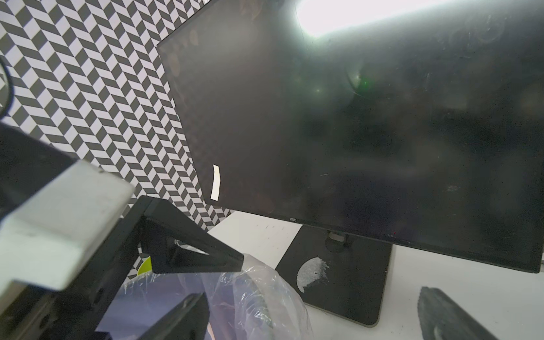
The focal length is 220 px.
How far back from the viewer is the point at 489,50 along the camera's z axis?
165 millimetres

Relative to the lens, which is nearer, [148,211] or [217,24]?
[148,211]

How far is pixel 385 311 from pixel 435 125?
0.33 meters

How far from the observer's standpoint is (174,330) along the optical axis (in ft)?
0.26

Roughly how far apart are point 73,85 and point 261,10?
48.5cm

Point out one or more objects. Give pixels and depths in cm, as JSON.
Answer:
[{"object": "pale pink sticky note", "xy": [216, 182], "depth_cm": 51.1}, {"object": "black monitor", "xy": [374, 121], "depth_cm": 24.0}]

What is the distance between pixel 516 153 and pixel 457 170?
0.04 metres

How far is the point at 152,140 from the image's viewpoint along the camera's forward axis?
2.108 ft

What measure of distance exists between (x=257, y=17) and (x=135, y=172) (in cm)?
52.1

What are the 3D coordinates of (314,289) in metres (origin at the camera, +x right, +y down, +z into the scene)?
(0.089, 0.229, 0.445)

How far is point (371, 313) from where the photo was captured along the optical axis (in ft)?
1.23

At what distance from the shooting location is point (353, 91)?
246mm

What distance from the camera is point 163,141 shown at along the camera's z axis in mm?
662

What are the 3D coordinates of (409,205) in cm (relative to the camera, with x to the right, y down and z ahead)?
(16.1, 3.8, 24.5)

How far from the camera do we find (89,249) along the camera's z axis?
8.4cm

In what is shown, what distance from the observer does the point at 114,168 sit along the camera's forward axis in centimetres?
59.8

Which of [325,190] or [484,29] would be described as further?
[325,190]

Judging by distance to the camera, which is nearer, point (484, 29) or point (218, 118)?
point (484, 29)
